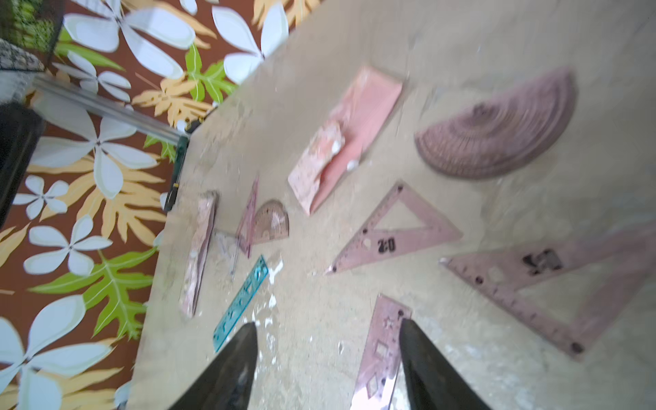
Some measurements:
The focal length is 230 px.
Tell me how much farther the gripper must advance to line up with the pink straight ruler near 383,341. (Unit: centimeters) 5.7
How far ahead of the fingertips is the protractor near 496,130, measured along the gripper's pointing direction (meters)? 0.108
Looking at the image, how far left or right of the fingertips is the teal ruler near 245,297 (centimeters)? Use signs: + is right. -11.6
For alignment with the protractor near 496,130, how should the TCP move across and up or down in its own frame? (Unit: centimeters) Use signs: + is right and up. (12.1, 5.8)
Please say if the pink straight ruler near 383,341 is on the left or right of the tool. right
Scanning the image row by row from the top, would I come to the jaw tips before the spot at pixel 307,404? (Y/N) Y
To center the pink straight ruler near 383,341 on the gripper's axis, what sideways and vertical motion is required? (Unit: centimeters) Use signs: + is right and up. (4.5, -8.6)
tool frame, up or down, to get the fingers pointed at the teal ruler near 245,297 down
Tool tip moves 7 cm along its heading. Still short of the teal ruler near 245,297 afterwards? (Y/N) Y
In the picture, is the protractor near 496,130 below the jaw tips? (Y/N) N
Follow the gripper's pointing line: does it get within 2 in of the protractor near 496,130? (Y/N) N
